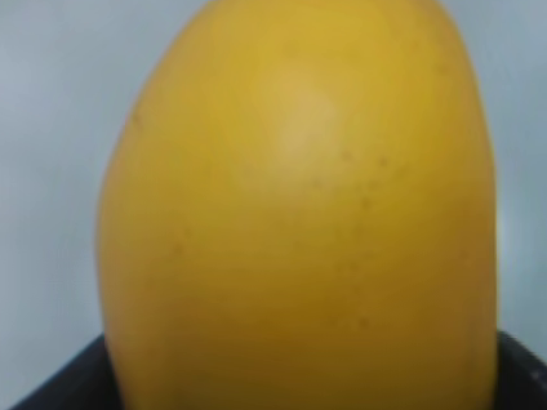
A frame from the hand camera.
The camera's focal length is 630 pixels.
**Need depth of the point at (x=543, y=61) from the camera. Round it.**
23 cm.

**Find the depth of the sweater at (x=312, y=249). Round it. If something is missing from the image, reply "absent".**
absent

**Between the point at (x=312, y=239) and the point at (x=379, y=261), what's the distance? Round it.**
1 cm.

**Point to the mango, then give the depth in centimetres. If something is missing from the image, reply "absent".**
(x=296, y=254), 8 cm

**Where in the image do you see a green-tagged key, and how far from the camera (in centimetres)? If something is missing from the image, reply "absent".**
absent

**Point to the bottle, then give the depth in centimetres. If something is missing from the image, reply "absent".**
absent

